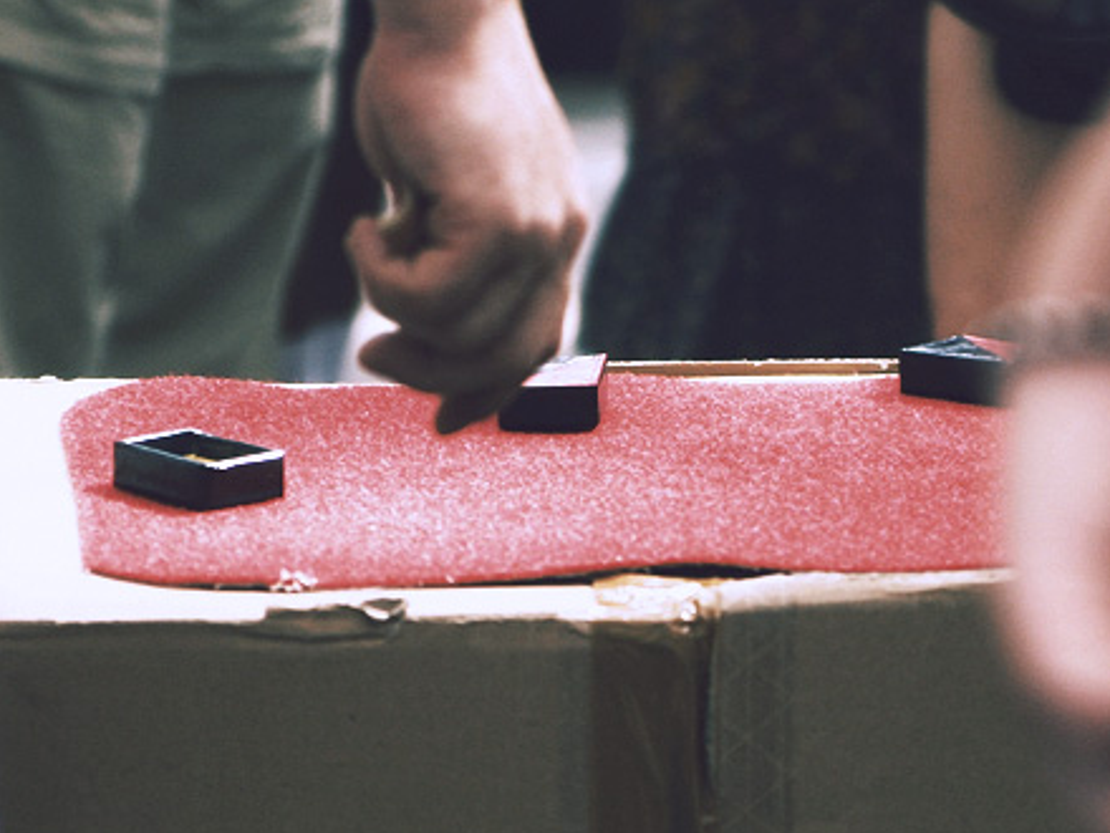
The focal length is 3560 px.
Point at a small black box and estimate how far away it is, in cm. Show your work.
Position in the image: (200, 470)
Endpoints: (114, 463), (286, 475)
Size in pixels = sqrt((286 - 114)^2 + (475 - 463)^2) = 172 px
Real size ≈ 6.3 cm
Distance = focal length * real size / size in pixels = 3560 * 6.3 / 172 = 130.4 cm
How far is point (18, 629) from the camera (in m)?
1.18
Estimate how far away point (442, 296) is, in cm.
113.4
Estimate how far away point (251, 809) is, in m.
1.19
